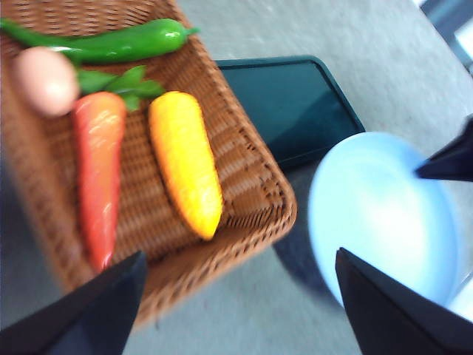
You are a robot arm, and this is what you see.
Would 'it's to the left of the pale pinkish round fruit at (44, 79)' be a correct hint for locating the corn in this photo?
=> no
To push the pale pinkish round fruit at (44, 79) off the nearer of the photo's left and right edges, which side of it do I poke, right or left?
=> right
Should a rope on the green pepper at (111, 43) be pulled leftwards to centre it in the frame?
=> no
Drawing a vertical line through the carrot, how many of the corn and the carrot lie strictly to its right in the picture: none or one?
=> one
